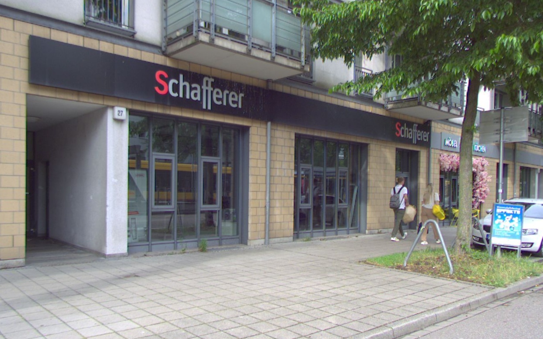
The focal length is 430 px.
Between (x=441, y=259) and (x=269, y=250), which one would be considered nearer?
(x=441, y=259)

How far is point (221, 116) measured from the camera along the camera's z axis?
34.4ft

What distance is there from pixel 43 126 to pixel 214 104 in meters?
5.10

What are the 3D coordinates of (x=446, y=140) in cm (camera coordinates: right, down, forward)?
(716, -113, 1842)

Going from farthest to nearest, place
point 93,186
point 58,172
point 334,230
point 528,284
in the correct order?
point 334,230 > point 58,172 > point 93,186 > point 528,284

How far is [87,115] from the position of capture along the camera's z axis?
30.9 feet

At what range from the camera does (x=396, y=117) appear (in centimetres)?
1558

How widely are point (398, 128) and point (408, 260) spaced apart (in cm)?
775

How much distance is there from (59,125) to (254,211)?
211 inches

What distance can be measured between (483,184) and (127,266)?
18581mm

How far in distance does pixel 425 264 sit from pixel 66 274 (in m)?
6.70

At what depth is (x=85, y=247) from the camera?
929cm

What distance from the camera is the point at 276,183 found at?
11680mm

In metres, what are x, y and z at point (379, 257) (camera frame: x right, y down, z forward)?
(2.29, 1.82, 9.35)

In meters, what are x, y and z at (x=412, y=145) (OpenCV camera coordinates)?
(5.22, -0.86, 16.65)

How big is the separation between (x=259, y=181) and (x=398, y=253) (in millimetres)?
3800

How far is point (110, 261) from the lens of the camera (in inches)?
316

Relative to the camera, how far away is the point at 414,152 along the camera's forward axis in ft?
57.3

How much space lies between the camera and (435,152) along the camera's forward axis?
17.9 metres

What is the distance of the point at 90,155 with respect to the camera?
30.2ft

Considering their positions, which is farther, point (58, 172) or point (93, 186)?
point (58, 172)

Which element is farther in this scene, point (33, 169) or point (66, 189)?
point (33, 169)

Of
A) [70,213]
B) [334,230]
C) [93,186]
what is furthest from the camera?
[334,230]
